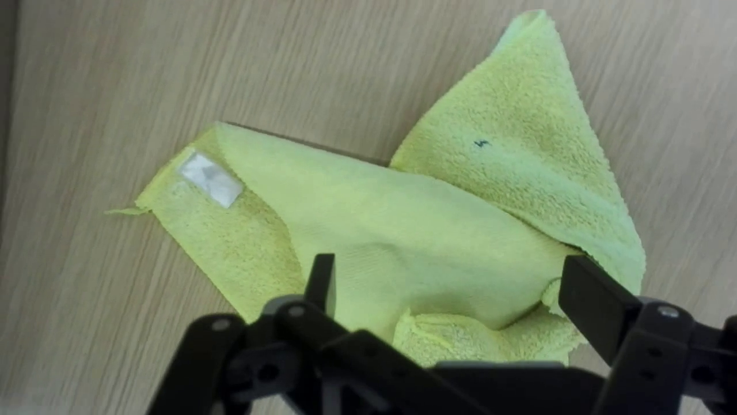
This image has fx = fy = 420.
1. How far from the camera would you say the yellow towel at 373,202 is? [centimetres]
Around 20.3 centimetres
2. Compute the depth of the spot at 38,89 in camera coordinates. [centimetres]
Around 25.3 centimetres
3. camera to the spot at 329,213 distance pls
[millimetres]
Around 212 millimetres
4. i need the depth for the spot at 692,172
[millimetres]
Around 247 millimetres
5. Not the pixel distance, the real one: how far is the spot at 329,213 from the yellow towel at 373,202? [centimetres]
Around 2.5 centimetres
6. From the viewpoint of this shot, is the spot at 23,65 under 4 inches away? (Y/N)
N
